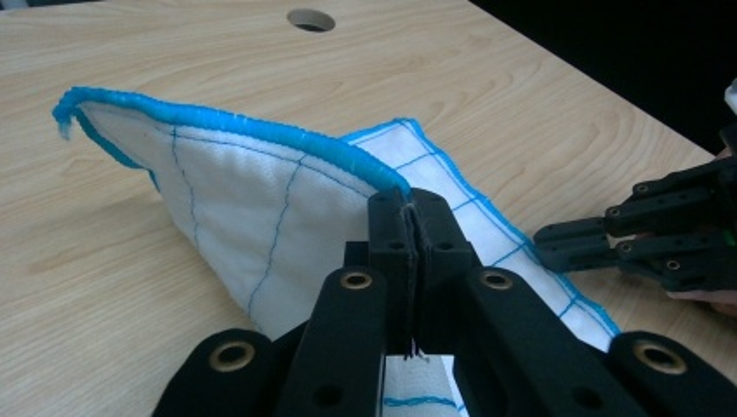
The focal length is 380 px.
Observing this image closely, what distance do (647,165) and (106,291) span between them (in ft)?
1.41

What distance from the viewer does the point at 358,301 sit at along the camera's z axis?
0.220 feet

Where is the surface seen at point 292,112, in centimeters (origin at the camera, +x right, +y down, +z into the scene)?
(-5.9, -7.5, 29.1)

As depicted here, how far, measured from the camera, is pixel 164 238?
203 millimetres

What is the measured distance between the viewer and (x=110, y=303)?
177 mm

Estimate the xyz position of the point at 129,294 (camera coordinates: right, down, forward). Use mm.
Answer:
(-116, 41, 181)

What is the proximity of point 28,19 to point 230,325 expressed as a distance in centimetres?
30.8

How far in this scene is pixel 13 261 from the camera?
180mm

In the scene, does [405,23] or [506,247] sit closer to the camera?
[506,247]

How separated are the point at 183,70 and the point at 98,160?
10.8 cm

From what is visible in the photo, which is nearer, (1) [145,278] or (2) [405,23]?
(1) [145,278]

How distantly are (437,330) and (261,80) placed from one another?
11.05 inches

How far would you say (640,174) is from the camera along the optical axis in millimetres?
339

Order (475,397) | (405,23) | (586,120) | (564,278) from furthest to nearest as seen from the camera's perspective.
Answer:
(405,23)
(586,120)
(564,278)
(475,397)

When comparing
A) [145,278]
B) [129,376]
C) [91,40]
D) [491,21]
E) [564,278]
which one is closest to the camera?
[129,376]

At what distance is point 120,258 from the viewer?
0.629 feet

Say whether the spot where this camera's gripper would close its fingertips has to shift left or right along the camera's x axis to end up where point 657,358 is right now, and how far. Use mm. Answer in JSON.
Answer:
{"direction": "right", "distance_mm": 35}

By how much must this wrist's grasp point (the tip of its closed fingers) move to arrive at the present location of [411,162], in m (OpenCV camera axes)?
(0.021, -0.042, 0.163)

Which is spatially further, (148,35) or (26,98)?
(148,35)

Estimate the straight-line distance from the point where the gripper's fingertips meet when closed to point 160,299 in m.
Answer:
0.14

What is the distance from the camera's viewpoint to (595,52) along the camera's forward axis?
56.5 cm

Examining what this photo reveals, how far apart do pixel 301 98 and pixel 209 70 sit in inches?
3.05

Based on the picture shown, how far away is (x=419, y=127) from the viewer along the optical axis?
0.989ft

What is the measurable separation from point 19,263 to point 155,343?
0.08 meters

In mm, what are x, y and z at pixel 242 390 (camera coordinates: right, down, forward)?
(-17, 25, 52)

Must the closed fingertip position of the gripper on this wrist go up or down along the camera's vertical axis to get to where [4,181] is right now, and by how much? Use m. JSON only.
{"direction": "up", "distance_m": 0.022}

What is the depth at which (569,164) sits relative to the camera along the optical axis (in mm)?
325
